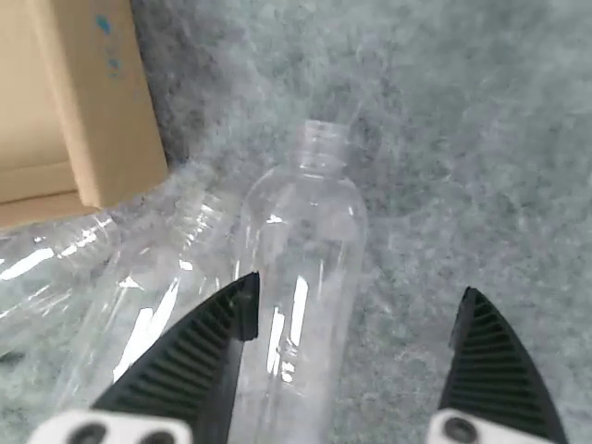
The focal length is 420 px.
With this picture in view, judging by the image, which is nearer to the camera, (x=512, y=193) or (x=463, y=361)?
(x=463, y=361)

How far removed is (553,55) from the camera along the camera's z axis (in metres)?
0.141

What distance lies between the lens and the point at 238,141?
148 mm

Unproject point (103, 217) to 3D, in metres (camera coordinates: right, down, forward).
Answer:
(-0.076, -0.002, 0.158)

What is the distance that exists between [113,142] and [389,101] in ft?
0.294

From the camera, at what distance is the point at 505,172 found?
150 mm

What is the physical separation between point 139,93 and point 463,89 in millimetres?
108

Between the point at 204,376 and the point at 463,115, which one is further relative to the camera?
the point at 463,115

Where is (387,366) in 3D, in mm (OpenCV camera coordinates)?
(34, 59, 171)

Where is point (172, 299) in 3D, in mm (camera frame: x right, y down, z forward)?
(-52, 30, 165)

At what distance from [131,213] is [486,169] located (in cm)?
13.1

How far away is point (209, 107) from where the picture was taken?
14.5 centimetres

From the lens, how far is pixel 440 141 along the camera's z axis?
0.485 feet

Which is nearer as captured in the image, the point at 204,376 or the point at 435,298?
the point at 204,376

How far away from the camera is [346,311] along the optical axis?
0.164 m

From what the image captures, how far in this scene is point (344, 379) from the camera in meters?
0.172

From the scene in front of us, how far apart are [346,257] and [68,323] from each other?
0.114 m

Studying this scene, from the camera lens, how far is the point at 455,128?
14.7 centimetres

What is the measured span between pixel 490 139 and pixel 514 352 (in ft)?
0.266

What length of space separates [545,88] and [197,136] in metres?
0.121

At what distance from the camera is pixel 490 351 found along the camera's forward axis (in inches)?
3.81
